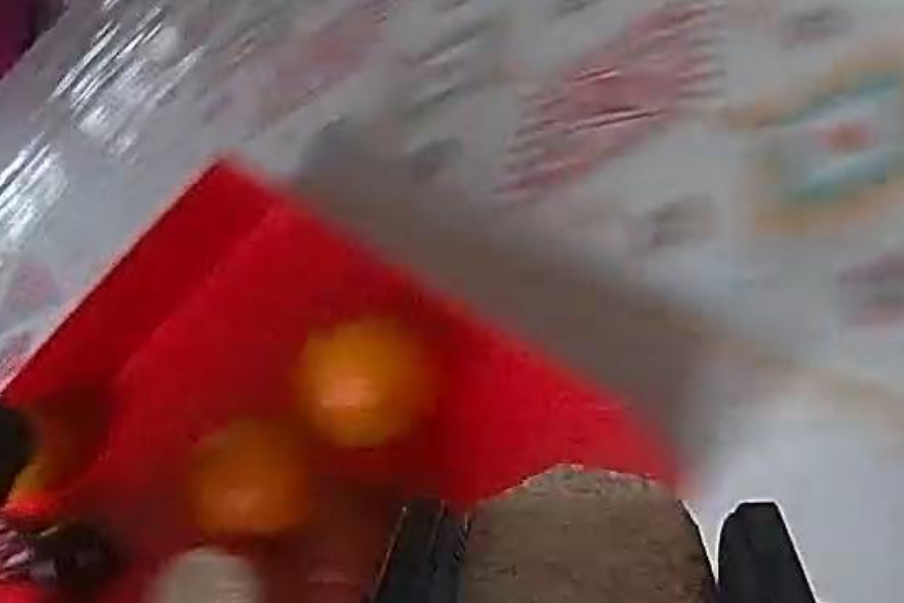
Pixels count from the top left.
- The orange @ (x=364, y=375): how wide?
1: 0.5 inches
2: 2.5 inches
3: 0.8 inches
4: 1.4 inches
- 4
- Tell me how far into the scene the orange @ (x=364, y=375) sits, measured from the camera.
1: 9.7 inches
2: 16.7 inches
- 1
